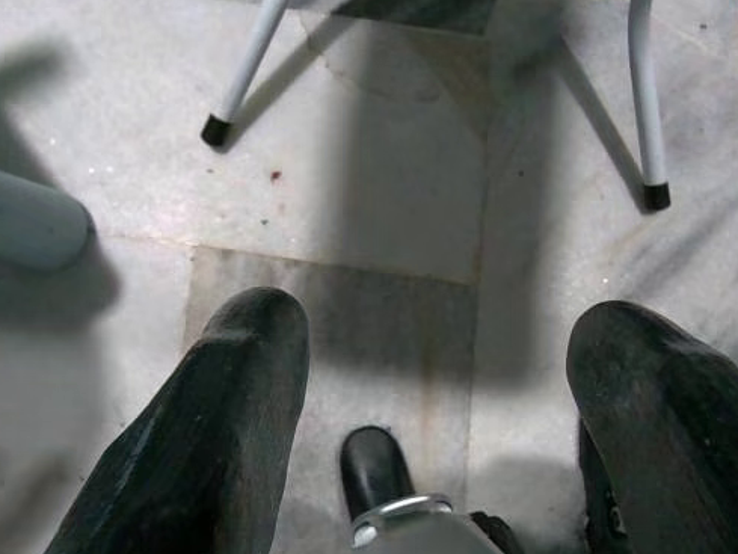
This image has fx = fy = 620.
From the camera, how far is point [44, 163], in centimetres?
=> 68.2 centimetres
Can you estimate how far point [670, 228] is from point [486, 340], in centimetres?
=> 25.3 centimetres
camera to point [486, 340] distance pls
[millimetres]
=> 664 millimetres
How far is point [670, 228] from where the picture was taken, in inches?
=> 27.1 inches
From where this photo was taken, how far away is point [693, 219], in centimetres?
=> 69.0 centimetres
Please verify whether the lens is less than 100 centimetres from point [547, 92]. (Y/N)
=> Y
